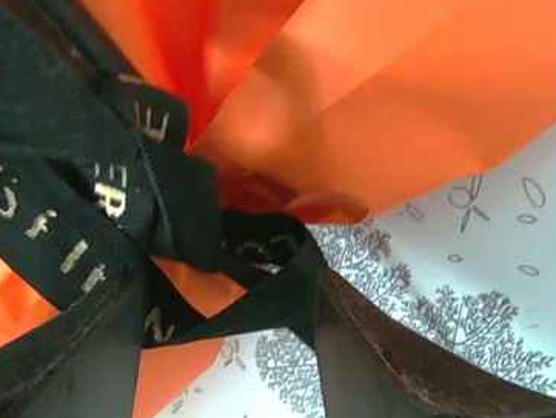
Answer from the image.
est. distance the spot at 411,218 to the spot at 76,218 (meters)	0.110
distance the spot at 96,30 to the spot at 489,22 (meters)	0.080
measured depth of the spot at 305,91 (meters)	0.141
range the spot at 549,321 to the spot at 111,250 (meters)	0.130
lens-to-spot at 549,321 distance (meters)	0.186
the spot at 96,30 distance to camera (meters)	0.119
